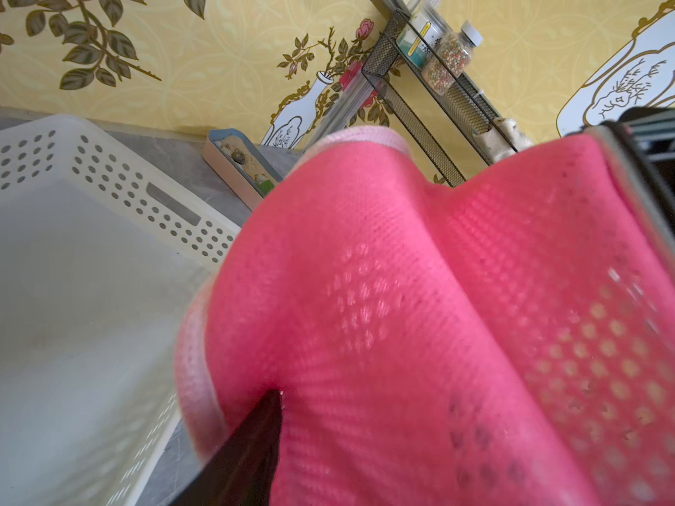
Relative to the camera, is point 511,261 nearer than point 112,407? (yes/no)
Yes
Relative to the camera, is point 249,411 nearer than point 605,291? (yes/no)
No
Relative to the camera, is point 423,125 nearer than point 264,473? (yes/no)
No
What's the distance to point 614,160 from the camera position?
0.070 m
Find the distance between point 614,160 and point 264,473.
0.123 m
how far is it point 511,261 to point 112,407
0.352 m
